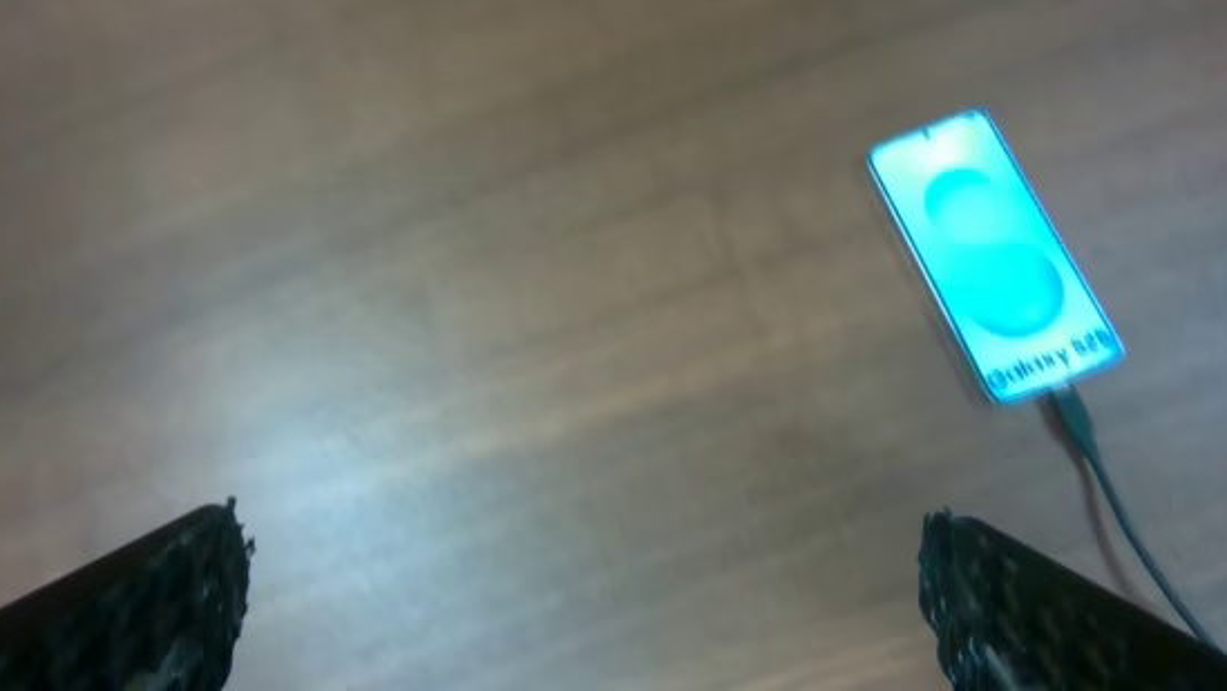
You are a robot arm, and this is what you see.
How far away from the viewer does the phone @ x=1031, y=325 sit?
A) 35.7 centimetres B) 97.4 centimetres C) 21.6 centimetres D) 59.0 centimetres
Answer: A)
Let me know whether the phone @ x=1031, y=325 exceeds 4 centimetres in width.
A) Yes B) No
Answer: A)
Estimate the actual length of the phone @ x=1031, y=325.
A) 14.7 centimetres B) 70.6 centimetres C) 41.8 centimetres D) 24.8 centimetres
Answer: A)
